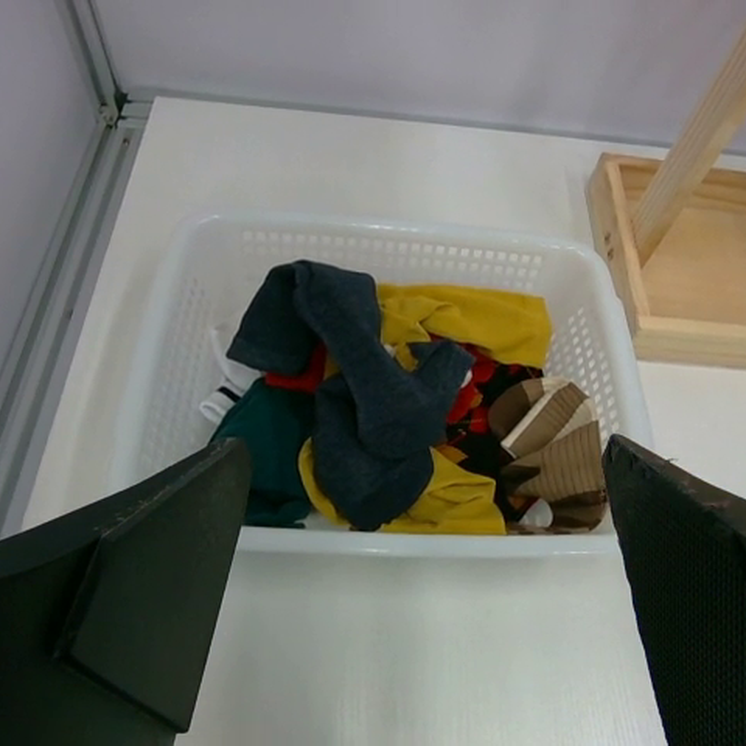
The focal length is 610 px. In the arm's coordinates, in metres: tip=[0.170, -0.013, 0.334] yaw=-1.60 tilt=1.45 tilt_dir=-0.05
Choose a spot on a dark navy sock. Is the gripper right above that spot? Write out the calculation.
Dark navy sock: pixel (362, 389)
Spot straight below the gripper: (360, 655)
Offset right in the image ≈ -0.011 m
Offset up in the image ≈ 0.149 m
Image right, in the arm's axes = (cos(yaw), sin(yaw)) = (cos(-1.60), sin(-1.60)) = (-0.029, -1.000)
Image up, in the arm's axes = (-sin(yaw), cos(yaw)) = (1.000, -0.029)
Move = offset right × image right + offset up × image up = -0.011 × (-0.029, -1.000) + 0.149 × (1.000, -0.029) = (0.149, 0.007) m
Goal = tip + move = (0.170, -0.013) + (0.149, 0.007) = (0.319, -0.006) m
Distance to move = √(0.149² + 0.007²) = 0.149 m
Lined up (within 0.02 m)? 0.149 ≥ 0.02, so no
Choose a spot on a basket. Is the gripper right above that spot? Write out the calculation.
Basket: pixel (409, 541)
Spot straight below the gripper: (360, 655)
Offset right in the image ≈ 0.021 m
Offset up in the image ≈ 0.048 m
Image right, in the arm's axes = (cos(yaw), sin(yaw)) = (cos(-1.60), sin(-1.60)) = (-0.029, -1.000)
Image up, in the arm's axes = (-sin(yaw), cos(yaw)) = (1.000, -0.029)
Move = offset right × image right + offset up × image up = 0.021 × (-0.029, -1.000) + 0.048 × (1.000, -0.029) = (0.047, -0.022) m
Goal = tip + move = (0.170, -0.013) + (0.047, -0.022) = (0.217, -0.035) m
Distance to move = √(0.047² + (-0.022)²) = 0.052 m
Lined up (within 0.02 m)? 0.052 ≥ 0.02, so no
